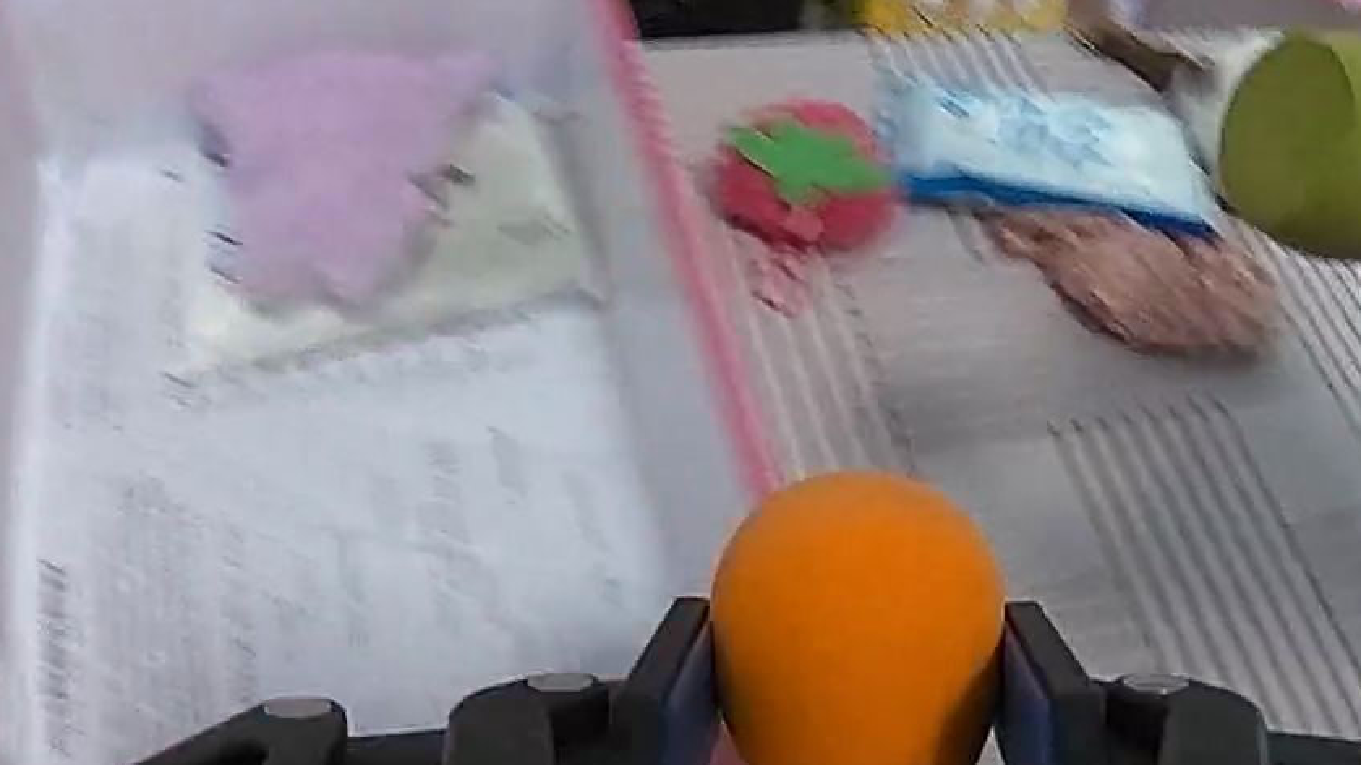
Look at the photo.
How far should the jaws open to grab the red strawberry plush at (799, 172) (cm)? My estimate is 6.2 cm.
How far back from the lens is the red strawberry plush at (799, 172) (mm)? Roughly 398 mm from the viewpoint.
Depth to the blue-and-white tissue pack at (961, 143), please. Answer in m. 0.437 m.
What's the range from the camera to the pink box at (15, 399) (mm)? Roughly 301 mm from the viewpoint.
